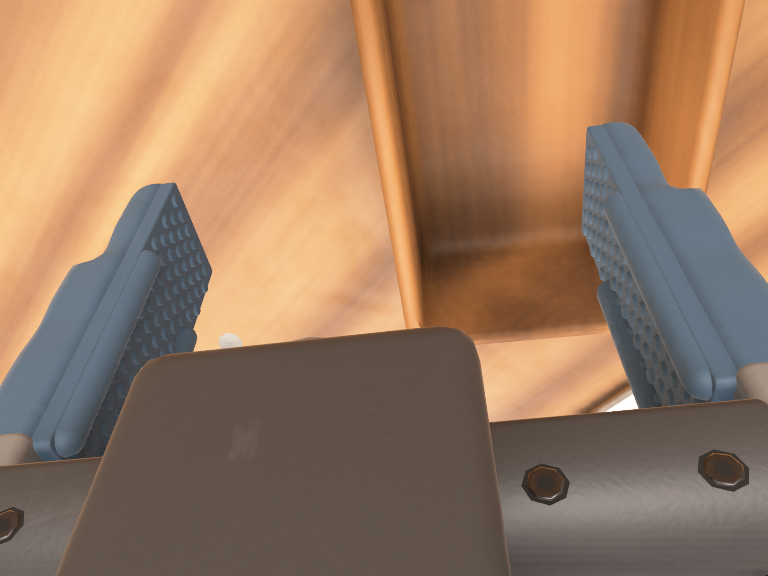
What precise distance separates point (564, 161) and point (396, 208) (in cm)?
7.9

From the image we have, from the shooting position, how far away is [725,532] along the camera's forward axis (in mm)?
61

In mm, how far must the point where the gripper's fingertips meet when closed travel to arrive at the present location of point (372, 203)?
92

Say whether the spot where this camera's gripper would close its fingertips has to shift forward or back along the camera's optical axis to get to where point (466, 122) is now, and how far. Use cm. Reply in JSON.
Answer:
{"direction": "forward", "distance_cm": 6.4}

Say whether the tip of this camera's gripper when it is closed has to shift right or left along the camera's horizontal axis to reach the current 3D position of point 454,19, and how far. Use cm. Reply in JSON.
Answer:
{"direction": "right", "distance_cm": 2.2}

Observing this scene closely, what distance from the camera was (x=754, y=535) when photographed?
0.060 meters

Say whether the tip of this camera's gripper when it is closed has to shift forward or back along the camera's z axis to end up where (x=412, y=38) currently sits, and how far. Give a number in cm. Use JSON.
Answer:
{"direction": "forward", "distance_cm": 4.6}

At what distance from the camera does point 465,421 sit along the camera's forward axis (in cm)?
4.9

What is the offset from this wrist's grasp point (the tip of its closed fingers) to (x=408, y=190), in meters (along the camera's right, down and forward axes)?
(0.008, -0.011, 0.049)

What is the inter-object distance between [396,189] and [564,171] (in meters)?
0.081

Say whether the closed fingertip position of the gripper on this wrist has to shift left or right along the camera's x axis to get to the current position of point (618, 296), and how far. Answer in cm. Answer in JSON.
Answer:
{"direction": "right", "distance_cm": 4.8}

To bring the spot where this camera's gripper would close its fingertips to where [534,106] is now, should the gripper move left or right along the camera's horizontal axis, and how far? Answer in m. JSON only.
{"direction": "right", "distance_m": 0.051}

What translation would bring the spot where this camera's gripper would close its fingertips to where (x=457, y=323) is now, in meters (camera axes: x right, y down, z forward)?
(0.025, 0.032, 0.065)

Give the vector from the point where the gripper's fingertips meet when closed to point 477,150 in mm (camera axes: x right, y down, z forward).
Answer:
(33, -28, 70)

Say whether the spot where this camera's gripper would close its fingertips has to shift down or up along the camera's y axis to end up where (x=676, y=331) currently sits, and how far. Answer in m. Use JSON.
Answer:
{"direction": "down", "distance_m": 0.027}

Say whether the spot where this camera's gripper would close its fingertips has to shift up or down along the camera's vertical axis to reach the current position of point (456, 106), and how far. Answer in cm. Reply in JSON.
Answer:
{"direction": "up", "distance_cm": 4.1}

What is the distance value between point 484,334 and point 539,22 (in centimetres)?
10.0

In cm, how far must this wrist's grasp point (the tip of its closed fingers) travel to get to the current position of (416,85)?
7.3

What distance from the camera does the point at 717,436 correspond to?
0.068 meters

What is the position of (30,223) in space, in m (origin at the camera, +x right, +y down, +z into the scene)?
(-0.141, -0.026, 0.257)
